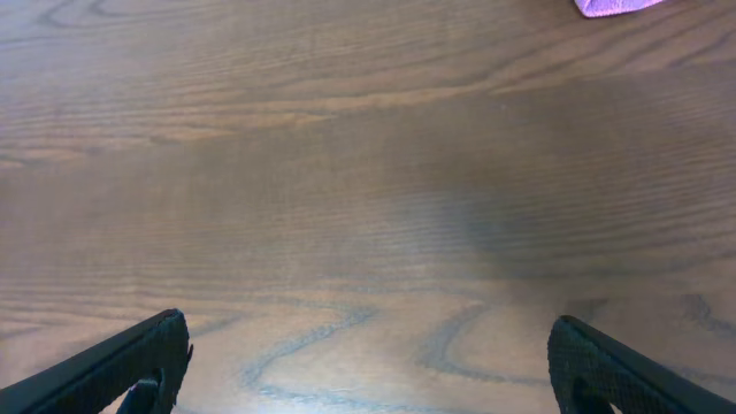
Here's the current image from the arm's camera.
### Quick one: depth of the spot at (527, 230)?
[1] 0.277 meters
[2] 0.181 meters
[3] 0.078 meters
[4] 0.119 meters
[1] 0.277 meters

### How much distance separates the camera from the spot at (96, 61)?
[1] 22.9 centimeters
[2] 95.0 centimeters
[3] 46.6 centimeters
[3] 46.6 centimeters

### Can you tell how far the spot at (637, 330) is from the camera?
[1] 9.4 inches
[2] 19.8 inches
[1] 9.4 inches

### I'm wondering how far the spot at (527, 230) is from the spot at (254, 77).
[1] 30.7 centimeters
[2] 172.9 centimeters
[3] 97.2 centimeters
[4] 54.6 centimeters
[1] 30.7 centimeters

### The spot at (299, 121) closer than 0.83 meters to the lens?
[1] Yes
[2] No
[1] Yes

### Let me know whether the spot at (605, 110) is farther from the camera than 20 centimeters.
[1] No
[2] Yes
[2] Yes

